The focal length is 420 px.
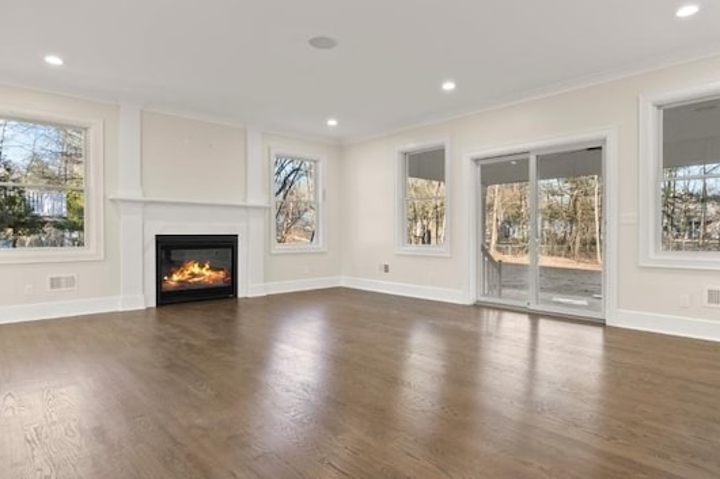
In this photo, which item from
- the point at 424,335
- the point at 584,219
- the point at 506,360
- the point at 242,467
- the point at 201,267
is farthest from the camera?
the point at 201,267

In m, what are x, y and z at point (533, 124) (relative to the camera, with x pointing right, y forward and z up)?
(2.29, 5.42, 1.52)

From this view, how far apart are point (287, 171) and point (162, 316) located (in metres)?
3.39

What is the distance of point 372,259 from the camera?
775 cm

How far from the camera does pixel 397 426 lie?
2307 millimetres

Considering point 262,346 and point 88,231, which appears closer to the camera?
point 262,346

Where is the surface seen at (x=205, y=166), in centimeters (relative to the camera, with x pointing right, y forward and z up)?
(-237, 667, 114)

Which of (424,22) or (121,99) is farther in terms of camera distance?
(121,99)

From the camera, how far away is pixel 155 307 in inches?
241

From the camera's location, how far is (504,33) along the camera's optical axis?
3.76 meters

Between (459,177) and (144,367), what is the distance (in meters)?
4.74

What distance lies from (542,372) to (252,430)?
214 centimetres

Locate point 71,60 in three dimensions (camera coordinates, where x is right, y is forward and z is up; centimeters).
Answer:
(-299, 455, 187)

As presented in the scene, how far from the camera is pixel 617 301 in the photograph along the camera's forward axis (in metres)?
4.64

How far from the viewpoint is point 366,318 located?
5.23 metres

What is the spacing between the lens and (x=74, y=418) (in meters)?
2.50

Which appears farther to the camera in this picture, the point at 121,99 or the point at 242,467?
the point at 121,99

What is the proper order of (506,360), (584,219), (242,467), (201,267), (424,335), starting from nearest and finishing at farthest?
(242,467), (506,360), (424,335), (584,219), (201,267)

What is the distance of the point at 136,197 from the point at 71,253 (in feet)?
3.38

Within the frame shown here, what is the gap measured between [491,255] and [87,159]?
566 cm

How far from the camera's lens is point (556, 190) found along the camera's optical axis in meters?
5.36

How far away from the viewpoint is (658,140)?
440 cm

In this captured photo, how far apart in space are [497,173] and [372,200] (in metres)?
2.48
